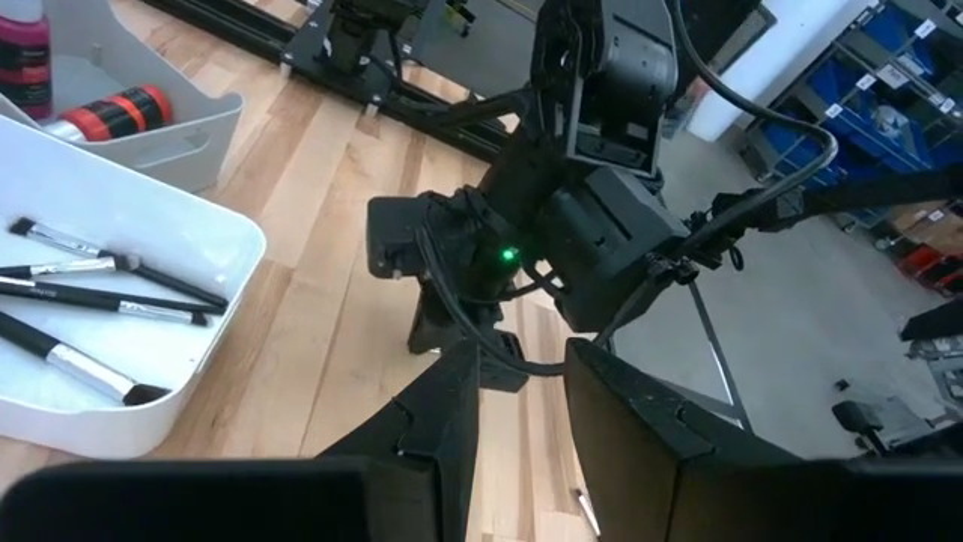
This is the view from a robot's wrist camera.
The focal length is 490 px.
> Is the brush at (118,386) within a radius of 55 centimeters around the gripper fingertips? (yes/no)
Yes.
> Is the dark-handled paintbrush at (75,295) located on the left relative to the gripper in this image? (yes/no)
Yes.
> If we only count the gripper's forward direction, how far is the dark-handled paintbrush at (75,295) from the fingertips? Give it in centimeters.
Approximately 17 centimeters.
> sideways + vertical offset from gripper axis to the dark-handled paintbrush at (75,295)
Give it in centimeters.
26 centimeters left, 6 centimeters down.
